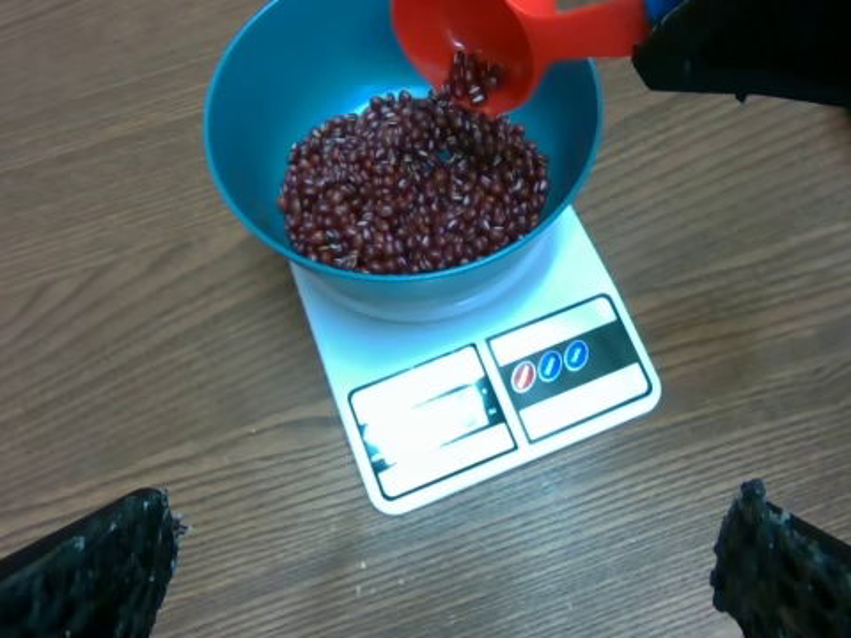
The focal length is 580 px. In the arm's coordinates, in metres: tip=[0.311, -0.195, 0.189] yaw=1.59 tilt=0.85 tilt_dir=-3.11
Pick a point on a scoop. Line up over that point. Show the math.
Scoop: at (522, 34)
Going straight down, the gripper lands at: (458, 545)
Offset right in the image ≈ 0.022 m
Offset up in the image ≈ 0.172 m
Image right, in the arm's axes = (cos(yaw), sin(yaw)) = (cos(1.59), sin(1.59)) = (-0.019, 1.000)
Image up, in the arm's axes = (-sin(yaw), cos(yaw)) = (-1.000, -0.019)
Move = offset right × image right + offset up × image up = 0.022 × (-0.019, 1.000) + 0.172 × (-1.000, -0.019) = (-0.172, 0.019) m
Target = tip + move = (0.311, -0.195) + (-0.172, 0.019) = (0.139, -0.176) m
Length of the move = √((-0.172)² + 0.019²) = 0.173 m
Already lined up (within 0.02 m)? 0.173 ≥ 0.02, so no
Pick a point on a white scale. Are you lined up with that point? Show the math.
White scale: at (472, 390)
Going straight down, the gripper lands at: (458, 545)
Offset right in the image ≈ 0.006 m
Offset up in the image ≈ 0.071 m
Image right, in the arm's axes = (cos(yaw), sin(yaw)) = (cos(1.59), sin(1.59)) = (-0.019, 1.000)
Image up, in the arm's axes = (-sin(yaw), cos(yaw)) = (-1.000, -0.019)
Move = offset right × image right + offset up × image up = 0.006 × (-0.019, 1.000) + 0.071 × (-1.000, -0.019) = (-0.071, 0.005) m
Target = tip + move = (0.311, -0.195) + (-0.071, 0.005) = (0.240, -0.190) m
Length of the move = √((-0.071)² + 0.005²) = 0.071 m
Lined up (within 0.02 m)? 0.071 ≥ 0.02, so no
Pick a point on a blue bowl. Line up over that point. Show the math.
Blue bowl: at (314, 59)
Going straight down, the gripper lands at: (458, 545)
Offset right in the image ≈ -0.074 m
Offset up in the image ≈ 0.226 m
Image right, in the arm's axes = (cos(yaw), sin(yaw)) = (cos(1.59), sin(1.59)) = (-0.019, 1.000)
Image up, in the arm's axes = (-sin(yaw), cos(yaw)) = (-1.000, -0.019)
Move = offset right × image right + offset up × image up = -0.074 × (-0.019, 1.000) + 0.226 × (-1.000, -0.019) = (-0.225, -0.078) m
Target = tip + move = (0.311, -0.195) + (-0.225, -0.078) = (0.086, -0.273) m
Length of the move = √((-0.225)² + (-0.078)²) = 0.238 m
Already lined up (within 0.02 m)? 0.238 ≥ 0.02, so no
